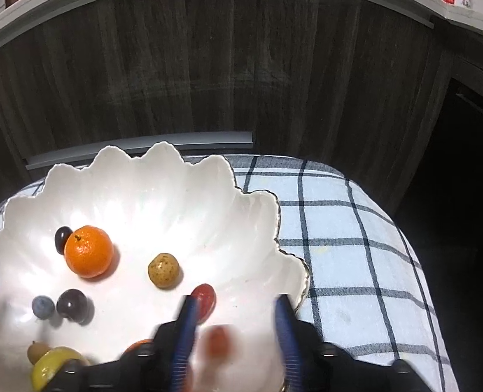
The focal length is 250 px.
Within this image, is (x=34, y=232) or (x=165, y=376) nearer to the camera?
(x=165, y=376)

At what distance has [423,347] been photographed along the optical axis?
0.143 m

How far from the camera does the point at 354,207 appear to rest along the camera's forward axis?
0.268 metres

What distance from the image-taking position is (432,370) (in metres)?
0.125

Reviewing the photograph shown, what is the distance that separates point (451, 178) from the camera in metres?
0.395

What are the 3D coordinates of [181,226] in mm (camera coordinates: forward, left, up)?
(227, 55, -28)

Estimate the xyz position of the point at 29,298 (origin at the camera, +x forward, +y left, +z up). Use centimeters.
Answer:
(16.2, 20.0, -8.7)

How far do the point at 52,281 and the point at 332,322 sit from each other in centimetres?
25.6

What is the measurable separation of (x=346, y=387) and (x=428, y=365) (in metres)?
0.175

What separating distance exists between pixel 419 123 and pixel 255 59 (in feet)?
1.293

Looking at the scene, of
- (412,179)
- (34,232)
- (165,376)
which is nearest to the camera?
(165,376)

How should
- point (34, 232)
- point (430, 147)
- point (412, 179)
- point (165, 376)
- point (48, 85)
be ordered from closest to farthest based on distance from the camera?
point (165, 376) → point (34, 232) → point (48, 85) → point (430, 147) → point (412, 179)

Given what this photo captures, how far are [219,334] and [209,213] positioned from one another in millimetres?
101

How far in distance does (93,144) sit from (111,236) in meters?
0.366

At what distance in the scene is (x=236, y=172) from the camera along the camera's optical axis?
0.308 meters

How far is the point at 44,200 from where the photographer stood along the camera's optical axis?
0.677 feet

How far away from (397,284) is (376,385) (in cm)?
18.3

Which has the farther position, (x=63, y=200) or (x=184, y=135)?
(x=184, y=135)

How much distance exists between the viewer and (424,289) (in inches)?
7.58

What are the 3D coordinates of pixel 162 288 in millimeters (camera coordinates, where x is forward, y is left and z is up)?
(190, 65, -74)

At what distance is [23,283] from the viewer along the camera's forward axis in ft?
0.544

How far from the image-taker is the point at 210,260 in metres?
0.204

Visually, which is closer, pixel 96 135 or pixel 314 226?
pixel 314 226
